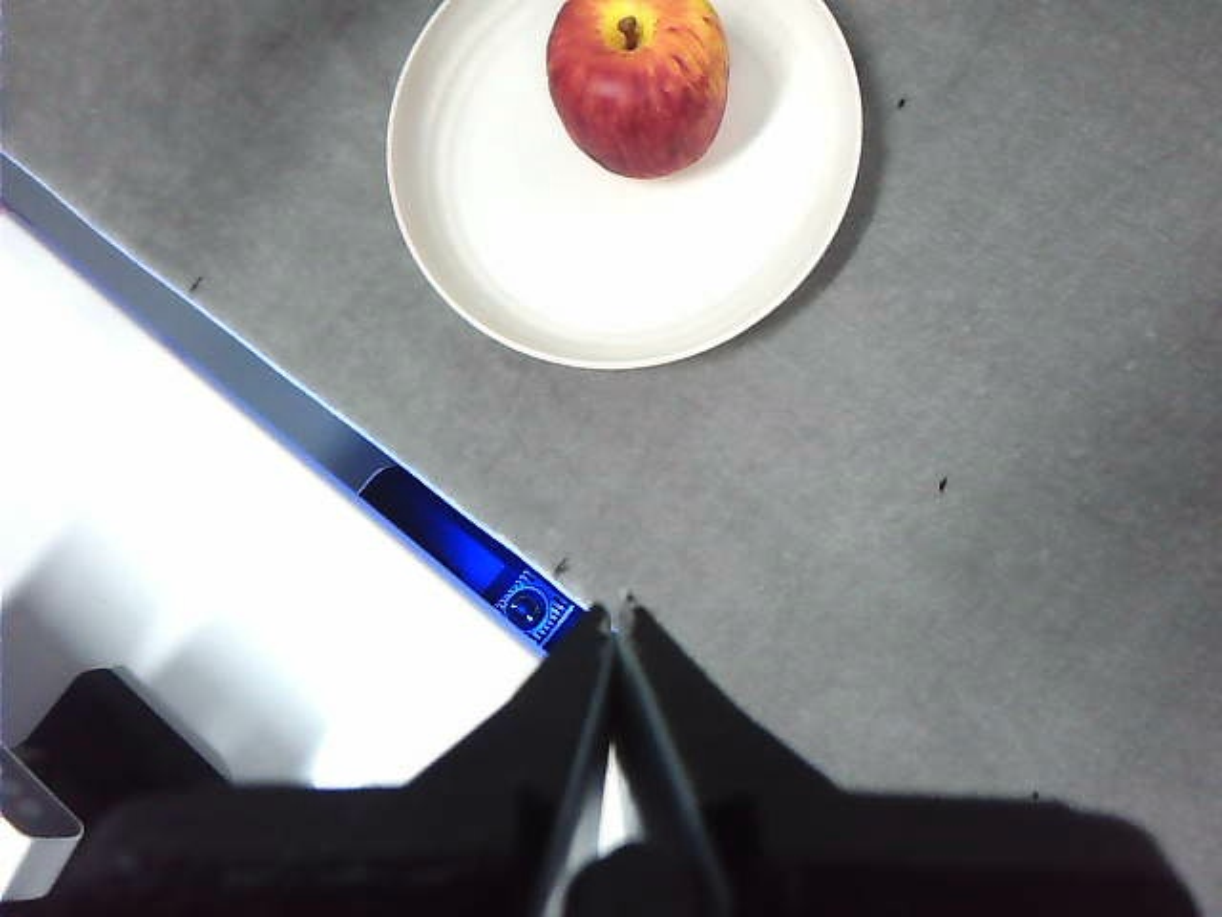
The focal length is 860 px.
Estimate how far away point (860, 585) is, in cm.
35.3
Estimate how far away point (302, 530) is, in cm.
38.4
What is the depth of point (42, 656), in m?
0.388
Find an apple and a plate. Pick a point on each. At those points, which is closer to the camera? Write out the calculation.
Apple: pixel (638, 67), depth ≈ 31.7 cm
Plate: pixel (583, 266), depth ≈ 38.0 cm
Comparison: 31.7 < 38.0
Closer: apple
